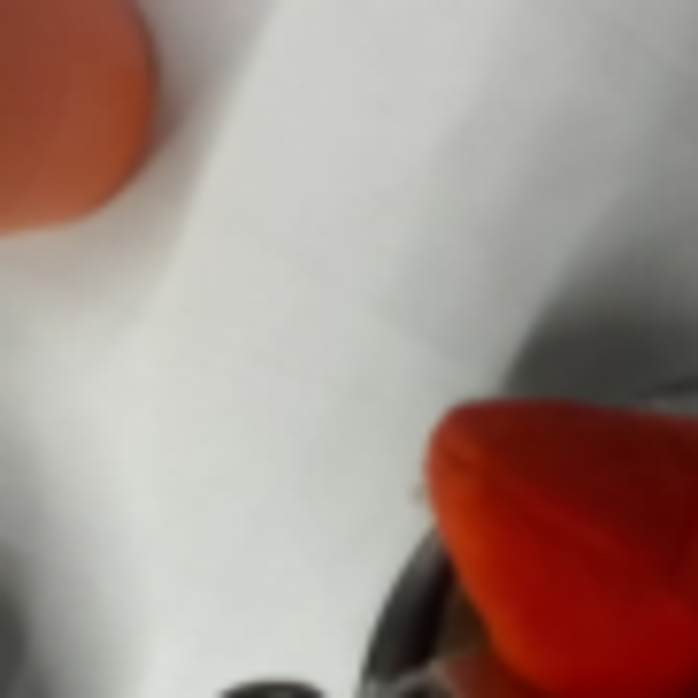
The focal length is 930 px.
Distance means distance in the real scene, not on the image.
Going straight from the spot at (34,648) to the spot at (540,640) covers 14.8 centimetres.
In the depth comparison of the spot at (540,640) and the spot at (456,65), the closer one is the spot at (540,640).
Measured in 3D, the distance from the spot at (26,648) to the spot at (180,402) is 6.9 centimetres.
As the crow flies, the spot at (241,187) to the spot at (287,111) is 1.7 centimetres.
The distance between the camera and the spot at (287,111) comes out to 19.1 centimetres.
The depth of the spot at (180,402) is 20.2 centimetres.
